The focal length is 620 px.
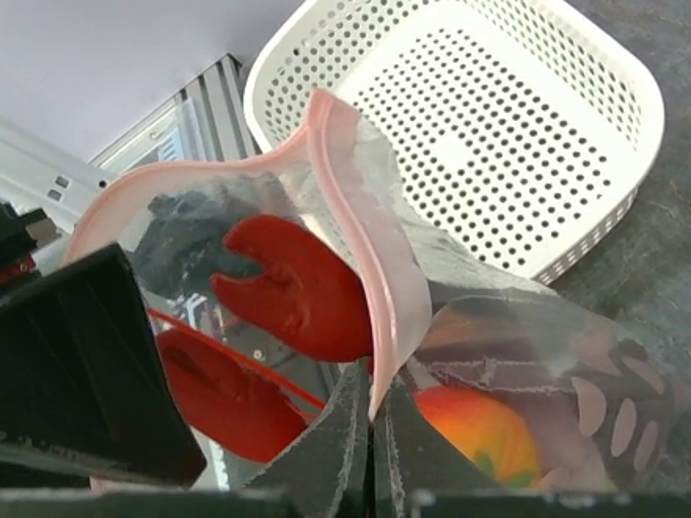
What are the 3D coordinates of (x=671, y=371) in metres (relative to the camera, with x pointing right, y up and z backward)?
(0.212, -0.073, -0.382)

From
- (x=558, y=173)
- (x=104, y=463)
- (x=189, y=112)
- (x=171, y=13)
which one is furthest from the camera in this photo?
(x=189, y=112)

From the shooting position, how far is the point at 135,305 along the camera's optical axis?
0.185 meters

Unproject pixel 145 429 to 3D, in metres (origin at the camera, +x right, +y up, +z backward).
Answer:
(-0.060, -0.051, -0.184)

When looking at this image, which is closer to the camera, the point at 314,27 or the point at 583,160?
the point at 583,160

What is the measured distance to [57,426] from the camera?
162mm

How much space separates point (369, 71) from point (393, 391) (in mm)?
534

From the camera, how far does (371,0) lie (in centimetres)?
58.3

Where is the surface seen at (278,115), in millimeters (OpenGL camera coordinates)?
(-62, 134, -589)

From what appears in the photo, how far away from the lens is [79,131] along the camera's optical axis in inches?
31.45

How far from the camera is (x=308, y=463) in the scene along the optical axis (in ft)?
0.286

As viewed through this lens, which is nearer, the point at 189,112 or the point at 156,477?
the point at 156,477

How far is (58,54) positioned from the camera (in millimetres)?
708

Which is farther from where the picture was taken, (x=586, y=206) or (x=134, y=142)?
(x=134, y=142)

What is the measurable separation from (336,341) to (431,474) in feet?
0.354

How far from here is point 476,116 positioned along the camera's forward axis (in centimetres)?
53.3

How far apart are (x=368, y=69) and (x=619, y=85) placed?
272mm

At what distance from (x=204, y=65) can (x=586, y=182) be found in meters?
0.507

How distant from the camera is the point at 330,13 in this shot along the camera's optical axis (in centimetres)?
58.0

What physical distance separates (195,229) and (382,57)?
1.486 feet

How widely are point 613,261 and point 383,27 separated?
32.1cm

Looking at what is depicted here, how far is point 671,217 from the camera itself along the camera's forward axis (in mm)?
420

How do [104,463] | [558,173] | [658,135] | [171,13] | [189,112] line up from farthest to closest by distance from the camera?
[189,112] > [171,13] > [558,173] > [658,135] > [104,463]
